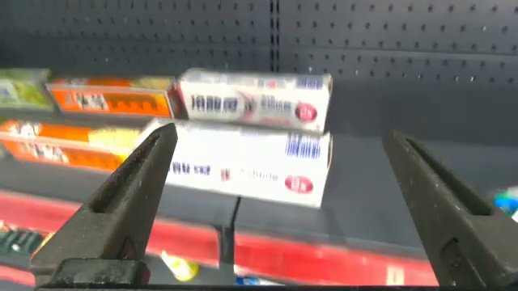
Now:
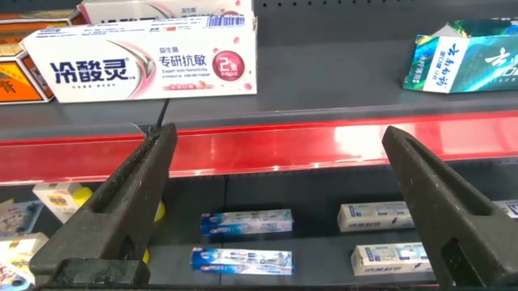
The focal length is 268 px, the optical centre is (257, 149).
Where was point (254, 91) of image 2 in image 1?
[318, 203]
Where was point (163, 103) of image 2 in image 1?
[236, 201]
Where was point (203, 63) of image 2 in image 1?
[276, 179]
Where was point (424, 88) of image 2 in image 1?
hidden
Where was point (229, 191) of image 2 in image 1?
hidden
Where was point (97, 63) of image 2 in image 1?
[188, 164]
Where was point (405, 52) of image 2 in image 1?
[483, 170]
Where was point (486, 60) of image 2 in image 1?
out of view
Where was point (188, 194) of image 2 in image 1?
hidden
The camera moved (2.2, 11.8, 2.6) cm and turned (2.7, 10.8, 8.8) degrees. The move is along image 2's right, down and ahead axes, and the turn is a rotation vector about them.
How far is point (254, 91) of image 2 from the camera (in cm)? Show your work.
Same point in image 1: (318, 203)
Lens distortion: small
With the camera's turn undone = (318, 203) rotated by (-2.7, -10.8, -8.8) degrees = (275, 209)
Parallax in y = 209 - 91 = 118 px
Pixels from centre = 209 - 149 = 60 px
Depth = (focal length * move down - pixels from centre * move ahead) / parallax = (268 * 11.8 - 60 * 2.6) / 118 = (3162.4 - 156) / 118 = 3006.4 / 118 = 25.5 cm
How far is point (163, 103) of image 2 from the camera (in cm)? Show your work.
Same point in image 1: (236, 201)
Lens distortion: small
With the camera's turn undone = (236, 201) rotated by (-2.7, -10.8, -8.8) degrees = (193, 223)
Parallax in y = 223 - 103 = 120 px
Pixels from centre = 223 - 149 = 74 px
Depth = (focal length * move down - pixels from centre * move ahead) / parallax = (268 * 11.8 - 74 * 2.6) / 120 = (3162.4 - 192.4) / 120 = 2970 / 120 = 24.8 cm
